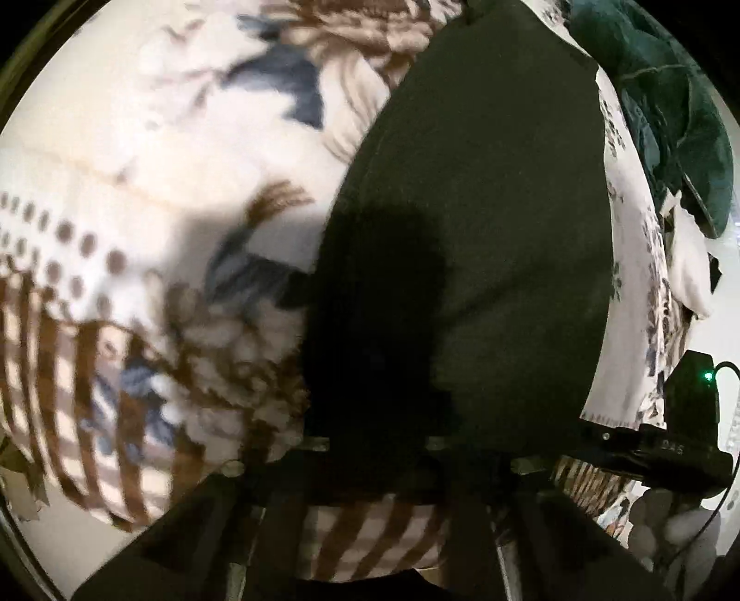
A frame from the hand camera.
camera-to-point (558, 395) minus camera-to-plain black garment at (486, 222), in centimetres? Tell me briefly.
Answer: Approximately 2.5cm.
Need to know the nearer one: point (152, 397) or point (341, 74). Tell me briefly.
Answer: Point (152, 397), I think.
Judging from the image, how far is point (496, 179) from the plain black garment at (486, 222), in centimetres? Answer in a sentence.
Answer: I get 3.0cm.
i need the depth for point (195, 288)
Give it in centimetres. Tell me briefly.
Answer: Somewhere near 8.8cm.
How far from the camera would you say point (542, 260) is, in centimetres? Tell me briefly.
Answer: Estimated at 14.7cm.
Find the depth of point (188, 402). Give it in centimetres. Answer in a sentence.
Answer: The camera is 8.7cm from point (188, 402).
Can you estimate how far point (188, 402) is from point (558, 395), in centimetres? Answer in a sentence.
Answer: It's about 21.3cm.
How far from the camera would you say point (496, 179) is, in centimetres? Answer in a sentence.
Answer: That's 13.4cm.
